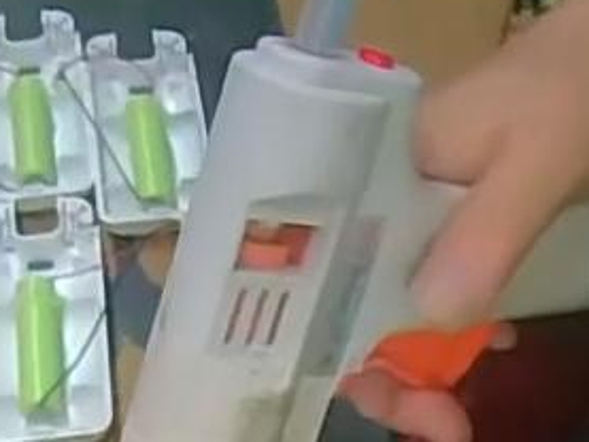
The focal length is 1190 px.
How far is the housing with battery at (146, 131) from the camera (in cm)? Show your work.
Edge pixels: (155, 29), (167, 224)
Physical span ≈ 7.8 cm
Apparent span = √((167 − 155)² + (224 − 29)²) = 195 px
Distance = focal length × physical span ÷ apparent span = 1190 × 7.8 ÷ 195 = 47.6 cm
